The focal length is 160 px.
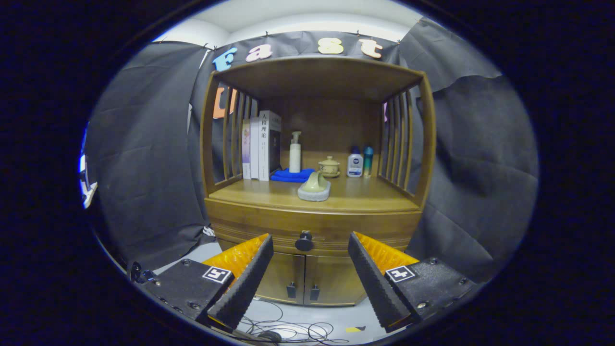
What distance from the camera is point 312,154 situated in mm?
635

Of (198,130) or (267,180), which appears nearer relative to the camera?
(267,180)

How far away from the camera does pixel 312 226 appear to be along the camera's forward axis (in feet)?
1.006

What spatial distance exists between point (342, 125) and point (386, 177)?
0.294 m

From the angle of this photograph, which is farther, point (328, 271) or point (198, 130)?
point (198, 130)

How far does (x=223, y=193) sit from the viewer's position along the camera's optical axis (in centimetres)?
35.8

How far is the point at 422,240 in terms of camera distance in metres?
0.672

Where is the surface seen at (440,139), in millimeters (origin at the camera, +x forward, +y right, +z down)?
(645, 763, -242)

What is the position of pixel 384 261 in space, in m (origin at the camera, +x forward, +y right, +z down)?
(0.087, 0.053, 0.072)

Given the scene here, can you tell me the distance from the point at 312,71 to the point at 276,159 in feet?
1.293

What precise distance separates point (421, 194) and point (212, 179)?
0.516m

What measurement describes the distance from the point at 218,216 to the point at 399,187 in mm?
511

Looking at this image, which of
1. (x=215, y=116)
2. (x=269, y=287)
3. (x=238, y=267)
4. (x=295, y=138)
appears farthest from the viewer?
(x=215, y=116)

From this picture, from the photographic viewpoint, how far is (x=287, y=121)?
2.005 ft

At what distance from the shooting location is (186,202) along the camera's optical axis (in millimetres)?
829

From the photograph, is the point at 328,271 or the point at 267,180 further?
the point at 267,180

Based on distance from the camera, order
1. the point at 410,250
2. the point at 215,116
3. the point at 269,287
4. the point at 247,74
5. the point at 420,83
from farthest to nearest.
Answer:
the point at 215,116, the point at 410,250, the point at 269,287, the point at 247,74, the point at 420,83

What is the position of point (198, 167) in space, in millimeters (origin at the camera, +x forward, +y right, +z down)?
(918, -837, -66)

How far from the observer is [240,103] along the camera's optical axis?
45.4cm

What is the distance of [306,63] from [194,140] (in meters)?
1.030

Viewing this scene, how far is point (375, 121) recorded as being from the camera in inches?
22.52

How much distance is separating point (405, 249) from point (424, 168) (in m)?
0.239

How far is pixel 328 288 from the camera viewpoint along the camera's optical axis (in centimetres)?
36.1
